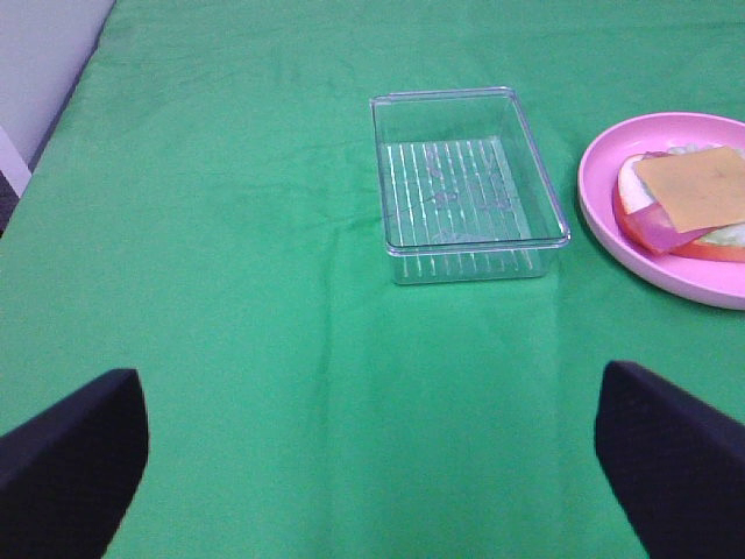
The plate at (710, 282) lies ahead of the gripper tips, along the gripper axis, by 30 cm.
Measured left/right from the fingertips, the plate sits 26 cm to the right.
